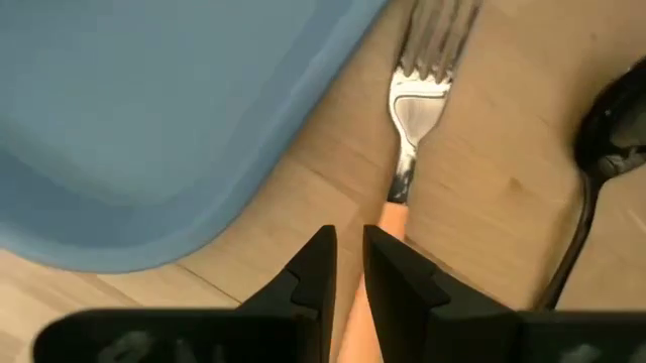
Which image direction, left or right, takes a centred tool away from the dark spoon seen at x=596, y=151?
A. right
B. left
B. left
Which way would a fan aimed from the dark spoon seen at x=596, y=151 at the fork seen at x=409, y=112 push the air, left or right as seen by the camera?
A. left
B. right
A. left
